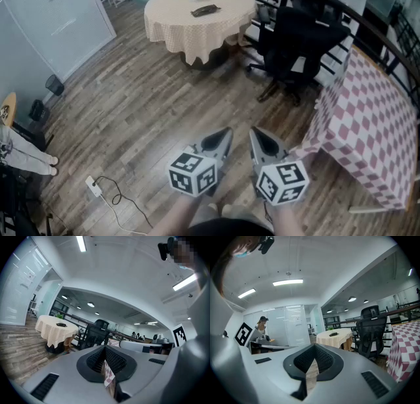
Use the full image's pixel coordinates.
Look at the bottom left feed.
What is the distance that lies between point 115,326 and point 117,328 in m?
0.510

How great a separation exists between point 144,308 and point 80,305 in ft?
24.894

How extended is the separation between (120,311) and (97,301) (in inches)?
113.55

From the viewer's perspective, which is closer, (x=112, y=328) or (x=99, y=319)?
(x=99, y=319)

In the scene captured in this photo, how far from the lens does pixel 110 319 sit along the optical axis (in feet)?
22.417

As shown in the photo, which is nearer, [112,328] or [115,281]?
[115,281]

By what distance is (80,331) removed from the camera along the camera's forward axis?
1103 mm

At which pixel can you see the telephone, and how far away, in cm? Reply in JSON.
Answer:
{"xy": [61, 324], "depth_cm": 75.2}

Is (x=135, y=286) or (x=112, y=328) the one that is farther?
(x=112, y=328)

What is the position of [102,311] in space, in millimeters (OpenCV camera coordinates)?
(-304, -1291, 6825)

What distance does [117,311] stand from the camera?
18.927 ft

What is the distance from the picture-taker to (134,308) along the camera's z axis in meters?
1.752

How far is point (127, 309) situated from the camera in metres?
4.633

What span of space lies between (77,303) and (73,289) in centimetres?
427.0

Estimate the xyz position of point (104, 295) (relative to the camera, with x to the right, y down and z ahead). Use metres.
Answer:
(-0.007, -0.942, 1.718)

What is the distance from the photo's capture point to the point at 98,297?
14.354 ft

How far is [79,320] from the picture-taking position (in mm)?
1625

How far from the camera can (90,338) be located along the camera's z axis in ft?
3.064
